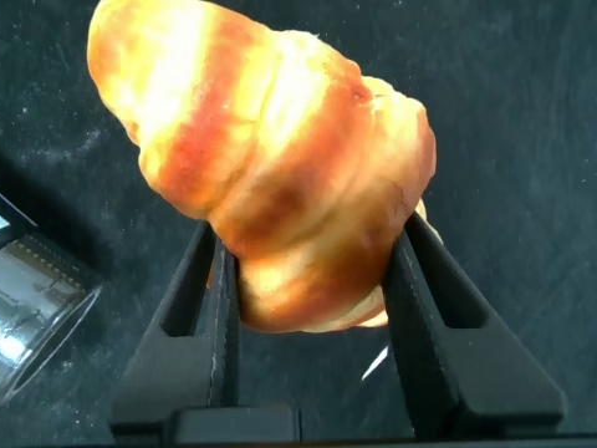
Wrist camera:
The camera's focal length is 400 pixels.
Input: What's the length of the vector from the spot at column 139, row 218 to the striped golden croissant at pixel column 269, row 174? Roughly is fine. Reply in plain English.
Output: It comes to 10 centimeters.
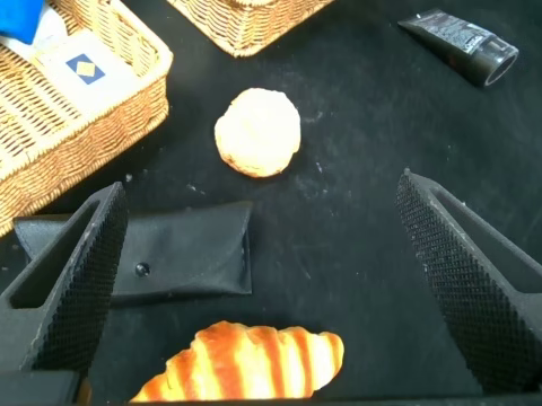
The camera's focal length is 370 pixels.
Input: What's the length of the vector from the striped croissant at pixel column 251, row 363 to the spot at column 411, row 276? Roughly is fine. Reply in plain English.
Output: It comes to 18 centimeters.
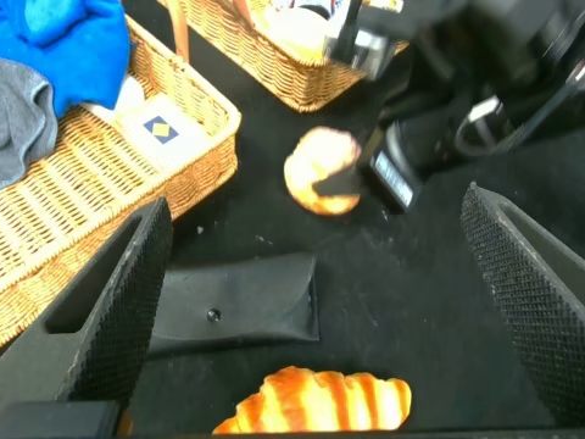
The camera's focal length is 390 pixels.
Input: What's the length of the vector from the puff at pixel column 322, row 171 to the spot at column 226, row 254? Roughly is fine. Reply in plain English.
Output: It comes to 11 centimeters.
